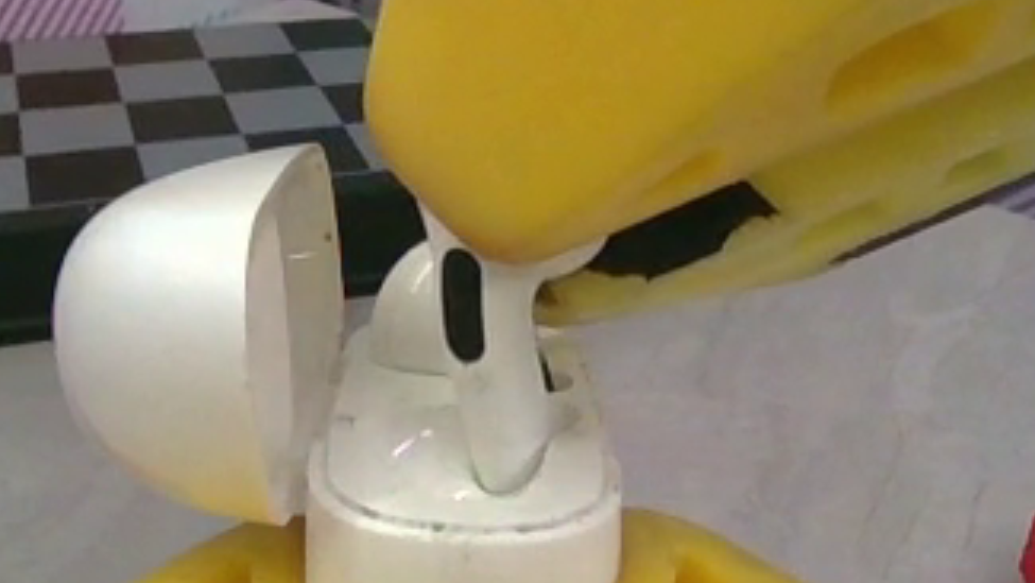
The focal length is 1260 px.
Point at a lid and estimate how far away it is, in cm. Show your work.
Pixel: (199, 294)
Opposite edges: (199, 167), (199, 508)
Span in the image = 508 - 167 = 341 px
Actual span ≈ 2.1 cm
Depth = focal length * actual span / span in the image = 1260 * 2.1 / 341 = 7.8 cm
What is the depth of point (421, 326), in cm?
8.3
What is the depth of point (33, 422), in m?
0.38
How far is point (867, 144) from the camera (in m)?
0.09
